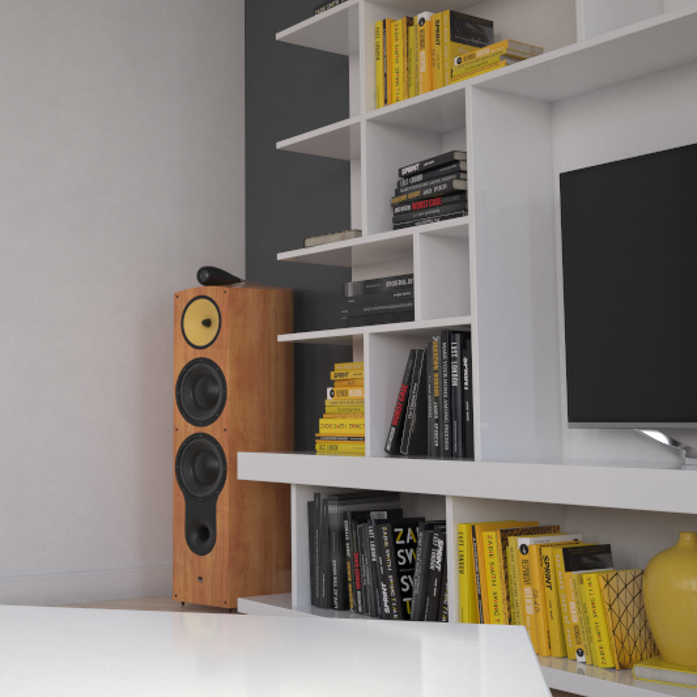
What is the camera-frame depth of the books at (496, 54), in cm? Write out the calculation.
Edges: (453, 59), (541, 49)
Actual span parallel to the image plane: about 23.0 cm
Span in the image = sqrt((541 - 453)^2 + (59 - 49)^2) = 89 px
Focal length: about 1160 px
Distance from the camera = focal length * actual span / span in the image = 1160 * 23.0 / 89 = 299.8 cm
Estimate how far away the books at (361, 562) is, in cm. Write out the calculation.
Edges: (373, 510), (362, 615)
Actual span parallel to the image plane: about 29.1 cm
Span in the image = sqrt((373 - 362)^2 + (615 - 510)^2) = 106 px
Distance from the camera = focal length * actual span / span in the image = 1160 * 29.1 / 106 = 318.5 cm
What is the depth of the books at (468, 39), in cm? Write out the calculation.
Edges: (447, 10), (447, 84)
Actual span parallel to the image plane: about 20.3 cm
Span in the image = 84 - 10 = 74 px
Distance from the camera = focal length * actual span / span in the image = 1160 * 20.3 / 74 = 318.2 cm
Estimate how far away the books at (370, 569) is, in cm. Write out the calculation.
Edges: (367, 522), (373, 617)
Actual span parallel to the image plane: about 25.3 cm
Span in the image = sqrt((373 - 367)^2 + (617 - 522)^2) = 95 px
Distance from the camera = focal length * actual span / span in the image = 1160 * 25.3 / 95 = 308.9 cm
